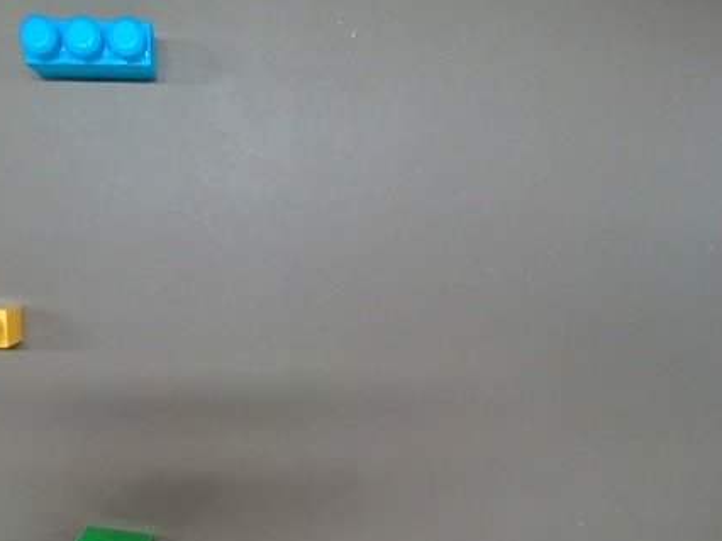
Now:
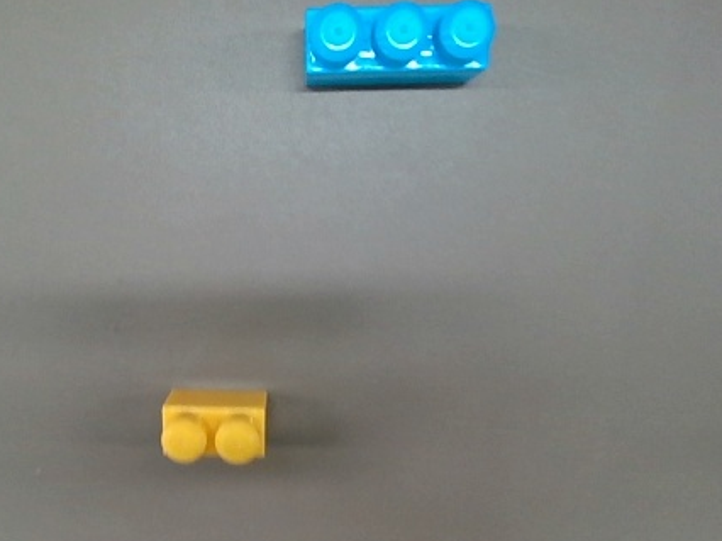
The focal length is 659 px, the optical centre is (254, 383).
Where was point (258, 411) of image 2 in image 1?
[1, 312]
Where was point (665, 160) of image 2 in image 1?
[300, 139]
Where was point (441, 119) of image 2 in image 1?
[139, 104]
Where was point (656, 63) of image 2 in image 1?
[286, 71]
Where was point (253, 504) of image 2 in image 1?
[14, 398]
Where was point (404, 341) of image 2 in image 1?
[122, 269]
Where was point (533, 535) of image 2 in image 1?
[233, 425]
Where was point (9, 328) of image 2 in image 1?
out of view
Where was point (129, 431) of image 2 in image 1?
out of view
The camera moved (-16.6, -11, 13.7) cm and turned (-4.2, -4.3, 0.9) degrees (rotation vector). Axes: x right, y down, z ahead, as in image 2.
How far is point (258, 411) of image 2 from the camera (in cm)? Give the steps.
Match in image 1: (1, 312)
Lens distortion: small
With the camera's turn undone = (1, 312) rotated by (4.2, 4.3, -0.9) degrees = (53, 269)
Shift in x = 53 - 258 = -205 px
Pixels from centre = 53 - 254 = -201 px
Depth = (focal length · move right - pixels from centre · move ahead) / shift = (659 · (-16.6) - (-201) · 13.7) / (-205) = (-10939.4 - (-2753.7)) / (-205) = -8185.7 / (-205) = 39.9 cm
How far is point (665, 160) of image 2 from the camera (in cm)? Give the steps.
Match in image 1: (300, 139)
Lens distortion: small
With the camera's turn undone = (300, 139) rotated by (4.2, 4.3, -0.9) degrees = (348, 79)
Shift in x = 348 - 665 = -317 px
Pixels from centre = 348 - 254 = 94 px
Depth = (focal length · move right - pixels from centre · move ahead) / shift = (659 · (-16.6) - 94 · 13.7) / (-317) = (-10939.4 - 1287.8) / (-317) = -12227.2 / (-317) = 38.6 cm
